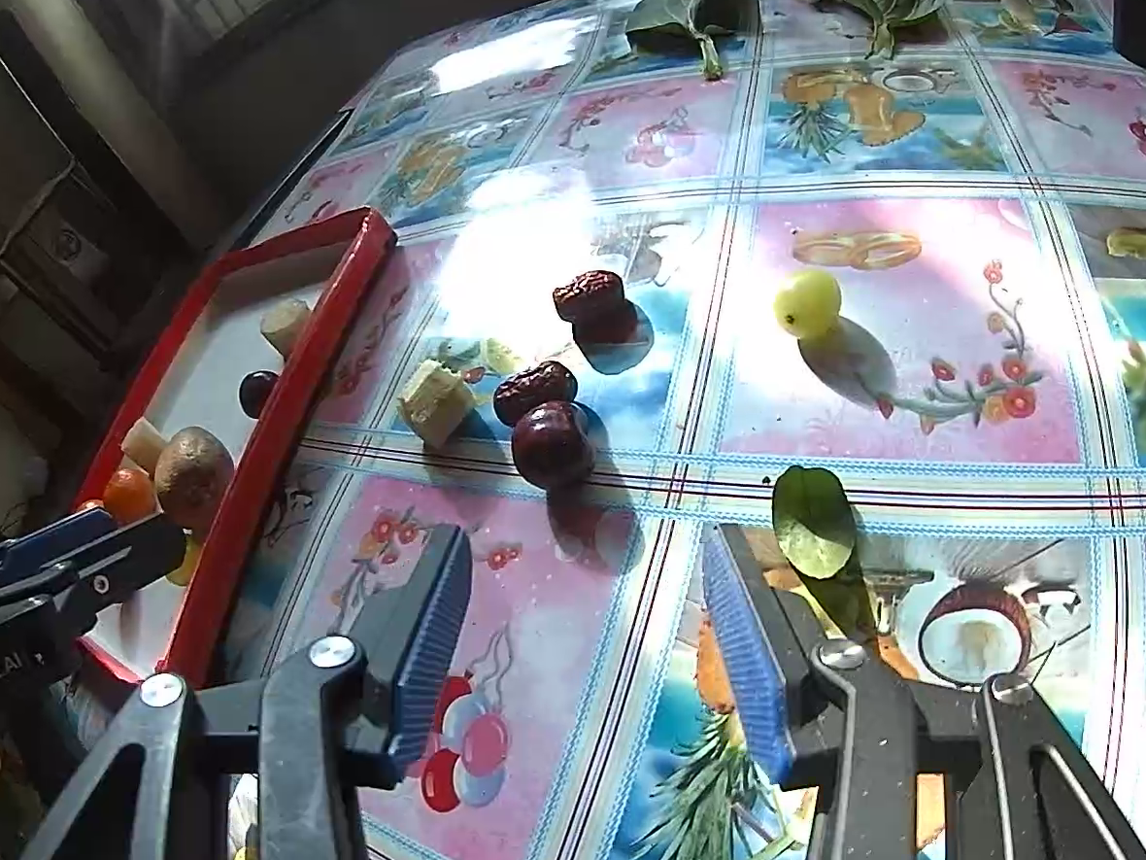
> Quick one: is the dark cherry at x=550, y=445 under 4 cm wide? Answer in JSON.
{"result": true}
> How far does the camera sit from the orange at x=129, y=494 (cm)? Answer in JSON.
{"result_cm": 27.2}
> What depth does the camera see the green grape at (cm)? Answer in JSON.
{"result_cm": 18.9}
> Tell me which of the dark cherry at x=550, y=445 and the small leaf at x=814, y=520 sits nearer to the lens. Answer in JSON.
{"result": "small leaf"}
